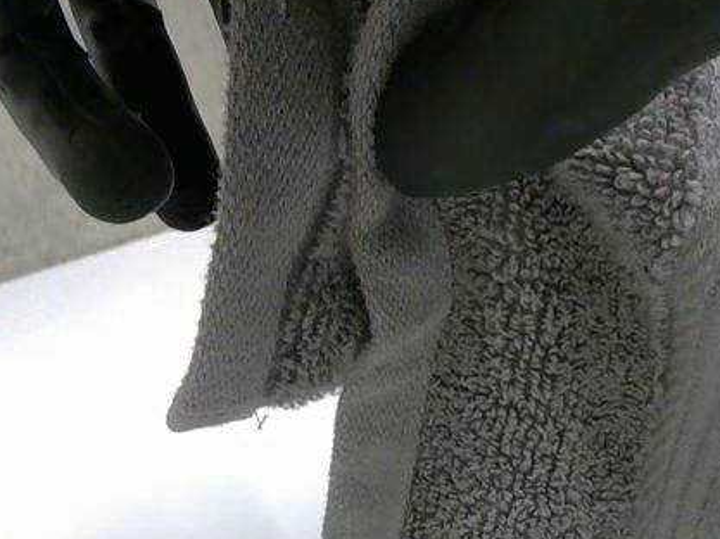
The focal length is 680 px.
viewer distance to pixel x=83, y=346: 48.5 cm
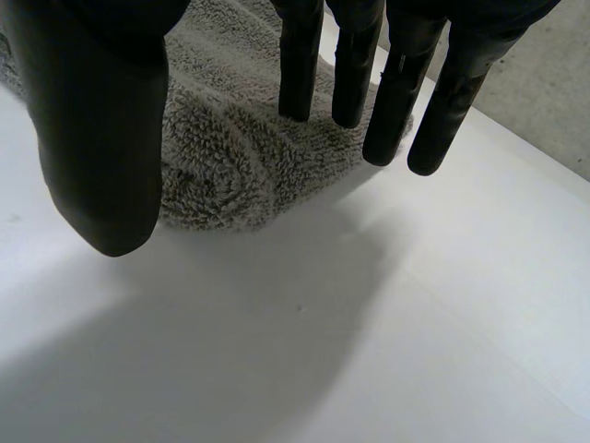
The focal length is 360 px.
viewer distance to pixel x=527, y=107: 57.6 cm
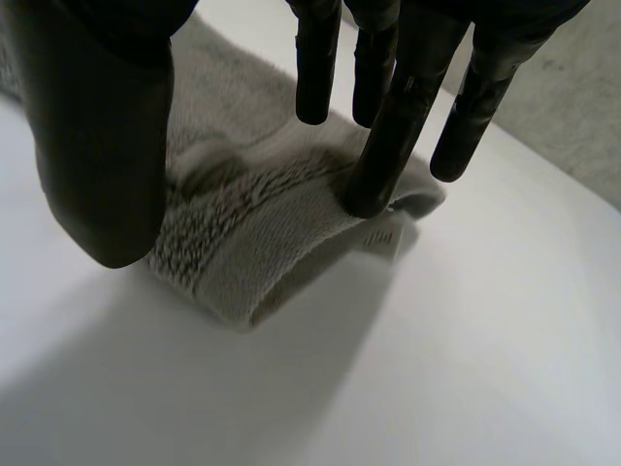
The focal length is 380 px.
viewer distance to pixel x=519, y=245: 30.0 cm
